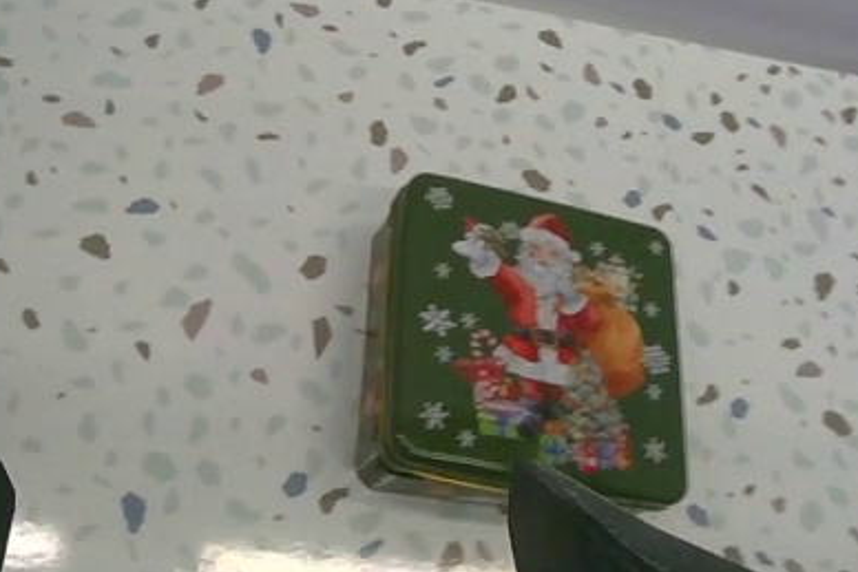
What's the horizontal offset of the lid near (x=534, y=308) from the tool tip in this view?
[a] right: 5.3 inches
[b] left: 5.3 inches
Answer: a
Along the gripper's pointing direction, would the lid near (x=534, y=308) lie beyond a 5.5 inches advance?
[a] No
[b] Yes
Answer: b
